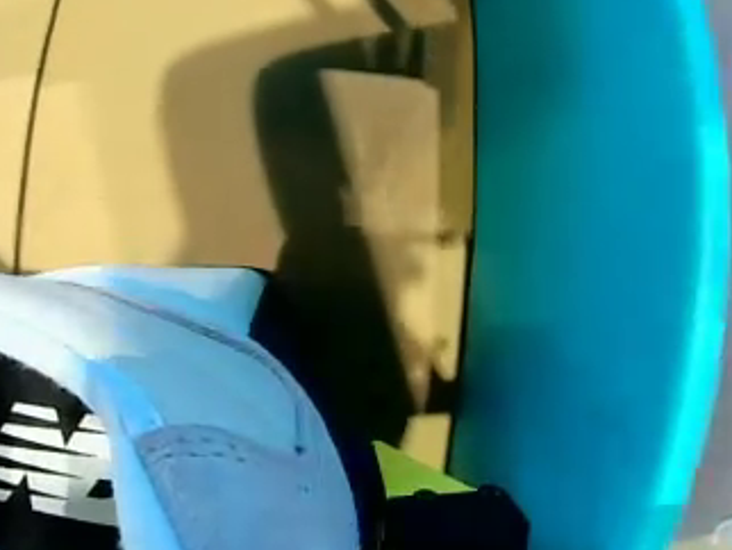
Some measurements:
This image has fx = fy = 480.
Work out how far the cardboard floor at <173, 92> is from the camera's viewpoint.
19.2 cm.
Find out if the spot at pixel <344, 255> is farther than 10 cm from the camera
Yes
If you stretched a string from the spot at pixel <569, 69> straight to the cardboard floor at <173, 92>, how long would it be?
Best guess: 16.3 cm.
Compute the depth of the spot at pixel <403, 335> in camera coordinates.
Roughly 20.3 cm from the viewpoint.
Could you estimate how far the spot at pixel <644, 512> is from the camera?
About 7.4 cm from the camera.
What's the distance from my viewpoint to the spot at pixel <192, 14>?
19.1 cm.
